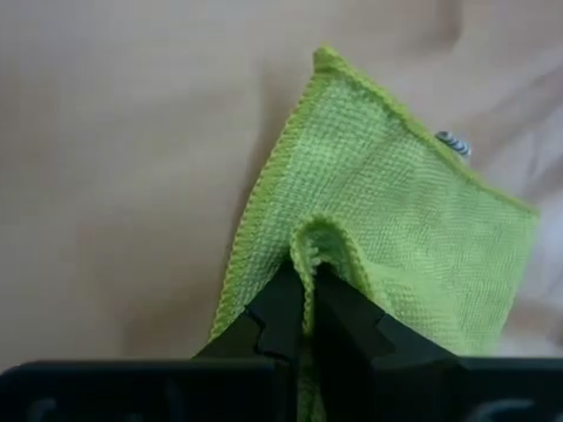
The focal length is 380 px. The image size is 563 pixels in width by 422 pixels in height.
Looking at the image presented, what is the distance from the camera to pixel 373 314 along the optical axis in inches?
2.91

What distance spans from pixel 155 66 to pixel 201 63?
0.50 inches

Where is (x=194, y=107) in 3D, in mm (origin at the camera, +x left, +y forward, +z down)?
(24, 104, -29)

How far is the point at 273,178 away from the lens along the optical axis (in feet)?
0.319

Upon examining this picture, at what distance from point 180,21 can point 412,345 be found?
0.309 ft

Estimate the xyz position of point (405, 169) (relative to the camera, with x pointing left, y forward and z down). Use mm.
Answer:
(-39, 123, -13)

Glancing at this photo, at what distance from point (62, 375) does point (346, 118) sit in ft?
0.301

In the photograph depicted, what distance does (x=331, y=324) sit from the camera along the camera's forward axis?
0.245 feet

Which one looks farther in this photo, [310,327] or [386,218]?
[386,218]

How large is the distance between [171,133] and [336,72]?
0.047 meters

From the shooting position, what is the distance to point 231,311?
96 millimetres

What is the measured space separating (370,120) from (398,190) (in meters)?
0.026

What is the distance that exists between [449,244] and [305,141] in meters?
0.080

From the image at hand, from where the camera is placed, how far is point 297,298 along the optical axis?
0.269 ft

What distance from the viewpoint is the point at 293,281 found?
0.297 ft

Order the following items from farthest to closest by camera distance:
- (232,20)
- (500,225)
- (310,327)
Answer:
(500,225), (232,20), (310,327)

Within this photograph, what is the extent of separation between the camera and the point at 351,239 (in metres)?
0.099

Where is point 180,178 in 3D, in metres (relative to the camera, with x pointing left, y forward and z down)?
(0.028, 0.104, -0.009)

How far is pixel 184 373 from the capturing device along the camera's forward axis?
0.034 meters

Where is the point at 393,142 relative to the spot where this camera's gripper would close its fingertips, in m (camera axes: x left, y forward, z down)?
(-0.028, 0.008, -0.041)

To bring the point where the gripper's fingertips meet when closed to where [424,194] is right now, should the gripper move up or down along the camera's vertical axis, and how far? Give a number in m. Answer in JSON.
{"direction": "up", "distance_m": 0.026}

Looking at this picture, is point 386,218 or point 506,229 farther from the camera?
point 506,229

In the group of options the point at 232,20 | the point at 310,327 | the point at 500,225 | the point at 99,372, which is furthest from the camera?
the point at 500,225

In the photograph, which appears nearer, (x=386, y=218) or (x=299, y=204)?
(x=299, y=204)

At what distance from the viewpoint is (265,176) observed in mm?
98

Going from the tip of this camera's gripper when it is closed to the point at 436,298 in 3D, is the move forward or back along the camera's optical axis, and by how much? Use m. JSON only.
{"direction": "forward", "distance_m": 0.030}

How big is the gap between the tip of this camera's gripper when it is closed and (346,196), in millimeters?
28
